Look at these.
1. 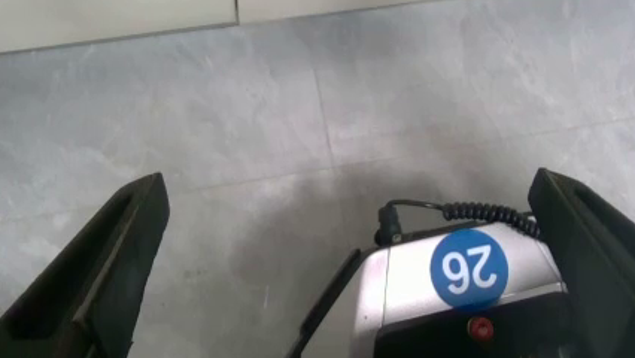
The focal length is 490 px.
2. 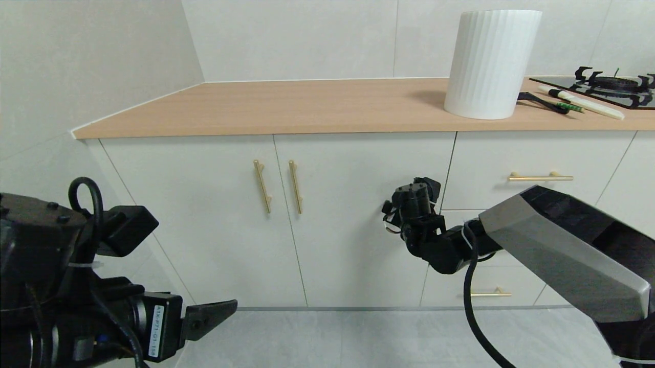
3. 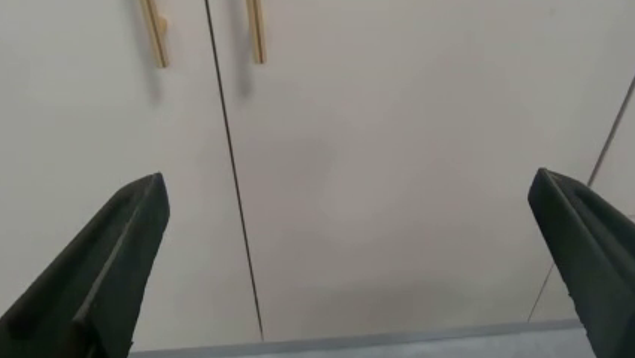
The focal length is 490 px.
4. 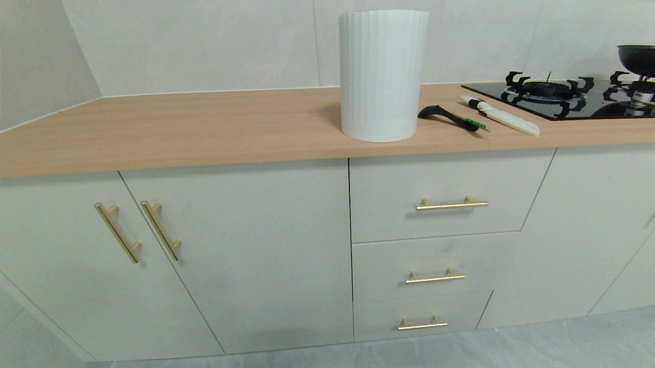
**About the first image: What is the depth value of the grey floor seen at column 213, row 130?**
821mm.

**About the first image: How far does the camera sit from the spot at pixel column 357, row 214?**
825mm.

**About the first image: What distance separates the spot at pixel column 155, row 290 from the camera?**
760mm.

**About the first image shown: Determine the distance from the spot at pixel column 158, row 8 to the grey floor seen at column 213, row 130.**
214mm.

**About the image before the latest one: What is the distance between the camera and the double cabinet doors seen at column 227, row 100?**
467mm.

